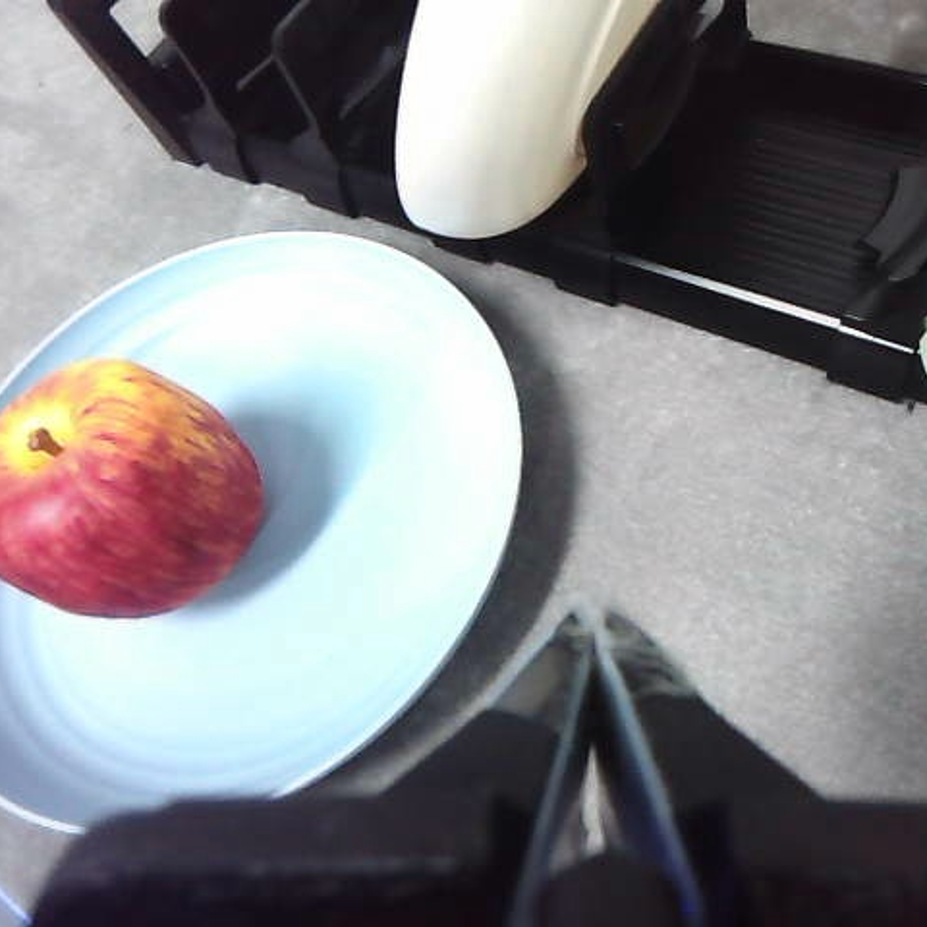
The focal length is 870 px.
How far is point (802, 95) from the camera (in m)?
0.314
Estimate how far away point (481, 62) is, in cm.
17.6
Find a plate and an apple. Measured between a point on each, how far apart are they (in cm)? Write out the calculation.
Plate: at (350, 503), depth ≈ 28.0 cm
Apple: at (107, 489), depth ≈ 22.0 cm
Difference across the image ≈ 4.4 cm
Depth difference = 28.0 - 22.0 = 6.0 cm
Distance = √(difference across the image² + depth difference²) = √(4.4² + 6.0²) = 7.4 cm
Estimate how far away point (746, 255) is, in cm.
29.4
